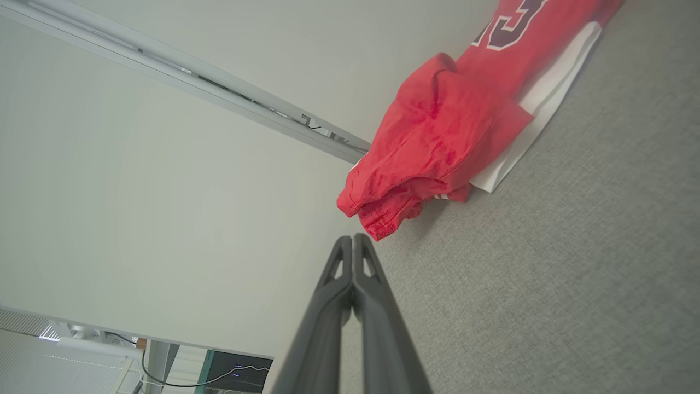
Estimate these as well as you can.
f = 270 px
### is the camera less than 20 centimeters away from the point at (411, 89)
No

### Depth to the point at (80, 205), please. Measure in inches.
28.3 inches

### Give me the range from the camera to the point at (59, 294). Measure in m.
0.859 meters

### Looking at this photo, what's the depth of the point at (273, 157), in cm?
70.8 centimeters

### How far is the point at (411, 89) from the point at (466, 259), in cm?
16.4 centimeters

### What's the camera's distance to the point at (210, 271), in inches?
34.2 inches

